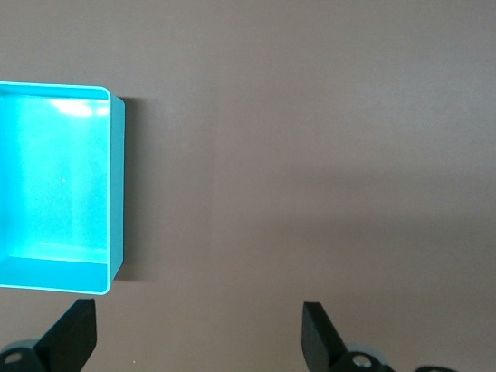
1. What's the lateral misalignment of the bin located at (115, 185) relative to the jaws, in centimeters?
left 16.5cm
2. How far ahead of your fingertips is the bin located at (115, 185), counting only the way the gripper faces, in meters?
0.413m
